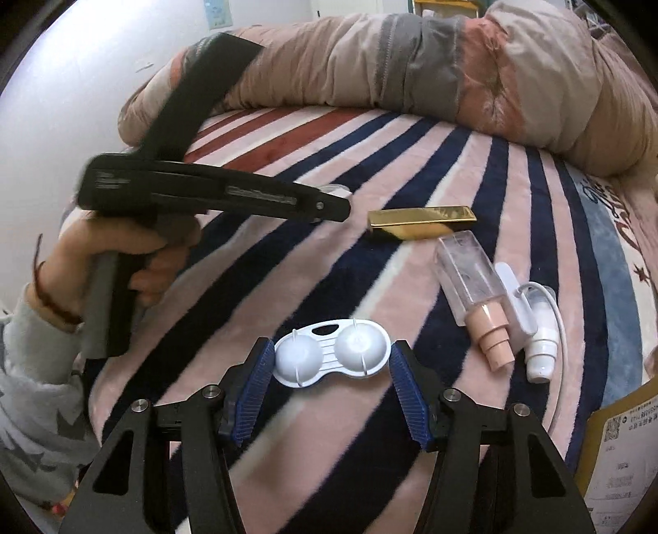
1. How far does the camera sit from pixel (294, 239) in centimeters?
20 cm.
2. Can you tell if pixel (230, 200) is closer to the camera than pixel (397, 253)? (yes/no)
Yes.
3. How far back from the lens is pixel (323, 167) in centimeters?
27 cm.
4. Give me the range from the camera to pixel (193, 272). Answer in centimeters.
18 cm.
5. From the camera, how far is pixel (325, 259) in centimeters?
18 cm.
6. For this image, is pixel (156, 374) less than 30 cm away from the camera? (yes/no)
Yes.
